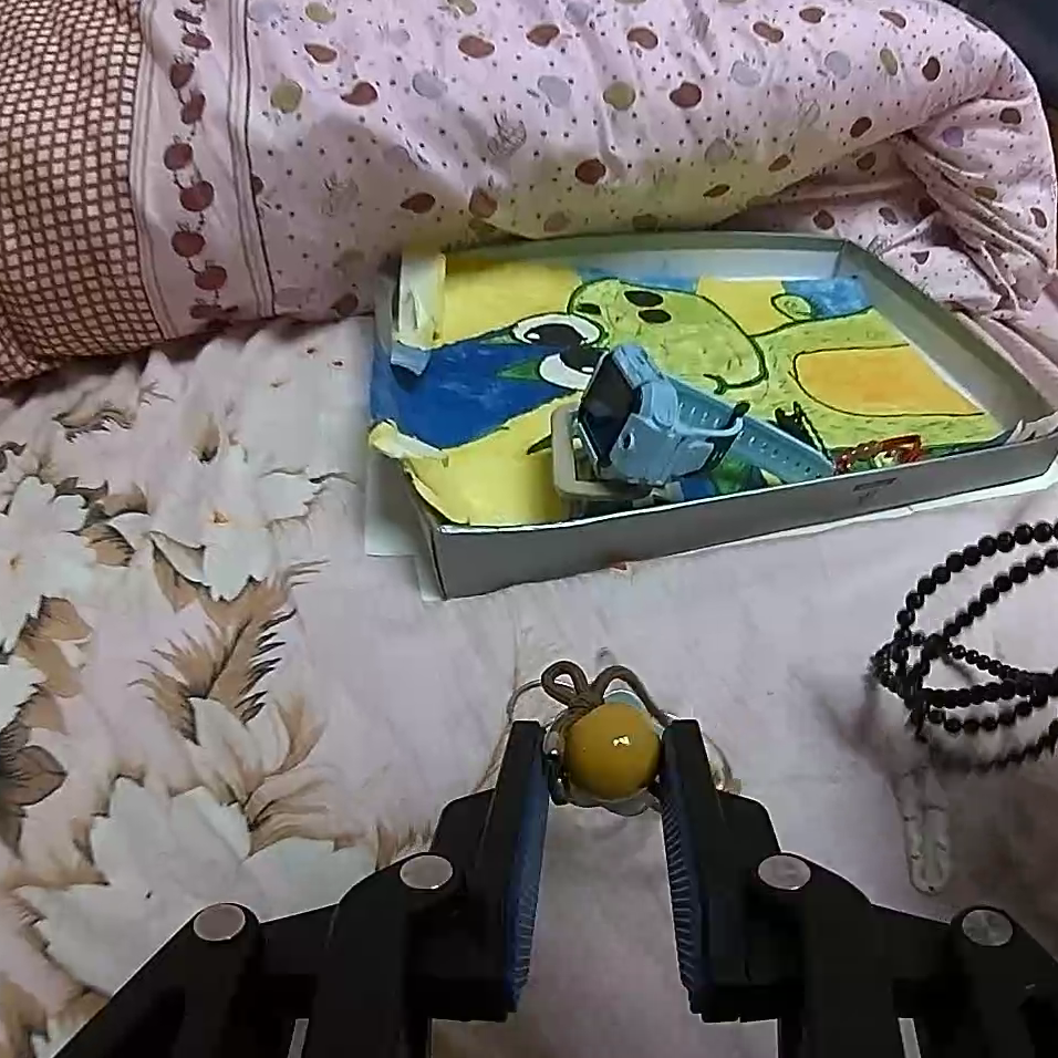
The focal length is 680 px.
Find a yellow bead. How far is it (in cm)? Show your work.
Pixel: (613, 744)
Endpoints: (612, 702), (612, 800)
Apparent size = 800 - 702 = 98 px
Real size ≈ 1.7 cm
Depth = focal length * real size / apparent size = 680 * 1.7 / 98 = 11.8 cm
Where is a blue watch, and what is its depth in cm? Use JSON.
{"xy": [650, 429], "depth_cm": 22.3}
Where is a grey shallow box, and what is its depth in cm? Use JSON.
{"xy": [472, 559], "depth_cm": 23.3}
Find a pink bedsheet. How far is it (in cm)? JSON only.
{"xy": [84, 674], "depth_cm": 19.2}
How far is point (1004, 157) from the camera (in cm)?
39.0
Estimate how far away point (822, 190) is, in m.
0.46
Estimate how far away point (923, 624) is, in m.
0.25
